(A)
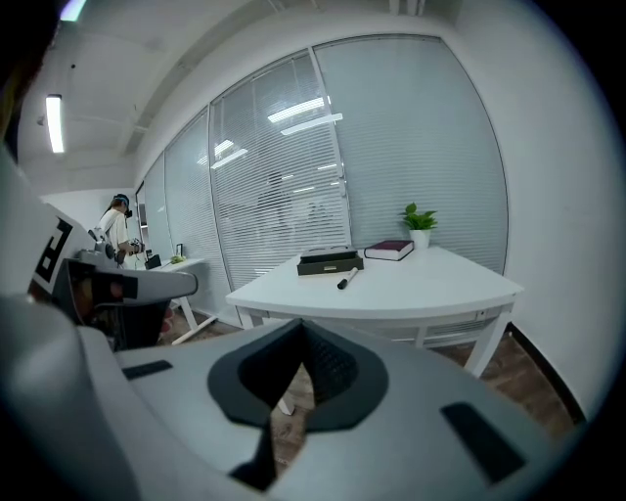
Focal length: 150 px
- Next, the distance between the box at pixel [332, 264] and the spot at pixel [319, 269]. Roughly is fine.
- about 5 centimeters
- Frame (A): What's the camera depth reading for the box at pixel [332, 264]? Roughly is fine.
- about 50 centimeters
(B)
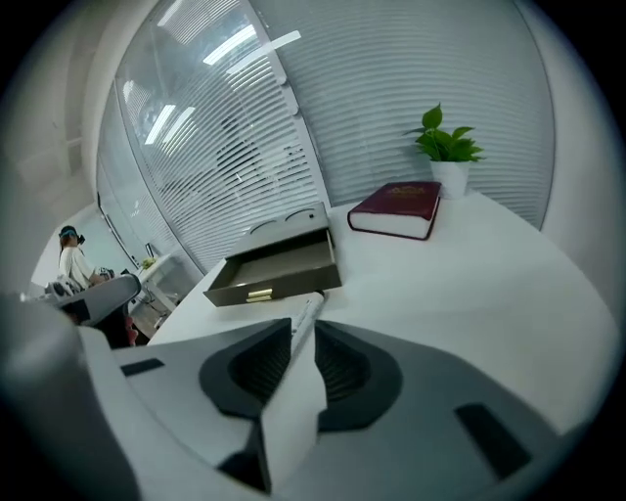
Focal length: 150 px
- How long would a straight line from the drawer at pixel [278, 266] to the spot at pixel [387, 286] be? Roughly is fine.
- about 19 centimeters
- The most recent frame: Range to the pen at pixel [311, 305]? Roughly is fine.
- about 17 centimeters
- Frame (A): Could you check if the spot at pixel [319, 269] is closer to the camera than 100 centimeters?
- yes
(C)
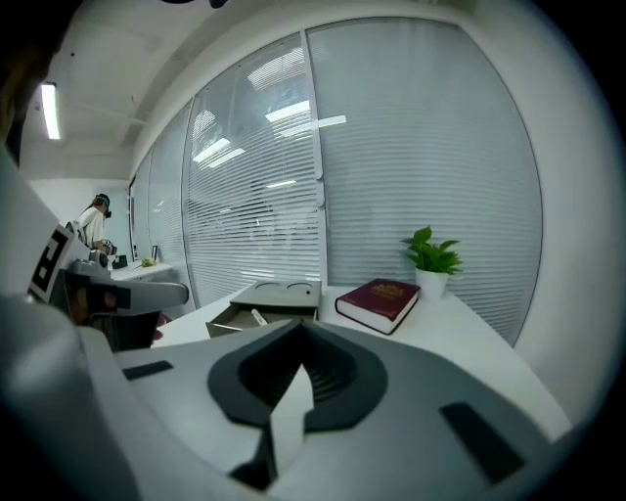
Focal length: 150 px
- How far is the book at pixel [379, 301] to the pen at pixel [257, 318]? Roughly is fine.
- about 30 centimeters
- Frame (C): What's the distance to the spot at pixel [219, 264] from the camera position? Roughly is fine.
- about 80 centimeters
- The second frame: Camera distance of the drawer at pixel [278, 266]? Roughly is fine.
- about 28 centimeters
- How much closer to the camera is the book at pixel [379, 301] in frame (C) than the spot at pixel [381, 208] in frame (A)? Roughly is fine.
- 42 centimeters
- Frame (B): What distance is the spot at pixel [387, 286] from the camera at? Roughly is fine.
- about 17 centimeters
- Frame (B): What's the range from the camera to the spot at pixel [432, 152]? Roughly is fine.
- about 27 centimeters
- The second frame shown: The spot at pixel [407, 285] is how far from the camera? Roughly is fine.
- about 16 centimeters
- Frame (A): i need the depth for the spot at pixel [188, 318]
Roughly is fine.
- about 114 centimeters
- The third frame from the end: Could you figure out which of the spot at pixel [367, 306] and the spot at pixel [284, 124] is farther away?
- the spot at pixel [284, 124]
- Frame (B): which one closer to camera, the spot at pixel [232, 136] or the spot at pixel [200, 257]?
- the spot at pixel [232, 136]
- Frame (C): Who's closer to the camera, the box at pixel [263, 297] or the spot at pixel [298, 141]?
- the box at pixel [263, 297]
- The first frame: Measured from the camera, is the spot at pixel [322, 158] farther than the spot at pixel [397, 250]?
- yes
